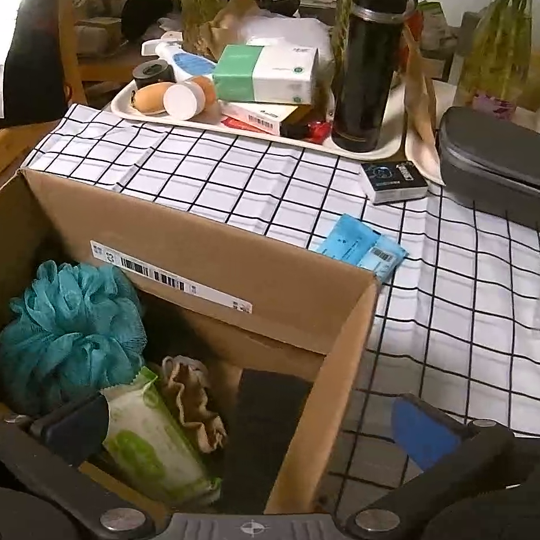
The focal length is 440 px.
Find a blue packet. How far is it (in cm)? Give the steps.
Pixel: (352, 243)
Endpoints: (331, 232), (394, 270)
Size in pixels = √((394 − 331)² + (270 − 232)²) = 74 px
Real size ≈ 7.7 cm
Depth = focal length × real size / size in pixels = 440 × 7.7 / 74 = 45.8 cm
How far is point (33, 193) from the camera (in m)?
0.289
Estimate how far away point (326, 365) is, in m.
0.256
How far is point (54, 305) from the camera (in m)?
0.274
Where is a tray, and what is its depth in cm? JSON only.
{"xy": [211, 120], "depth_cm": 58.2}
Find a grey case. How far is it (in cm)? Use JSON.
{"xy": [517, 172], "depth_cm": 41.2}
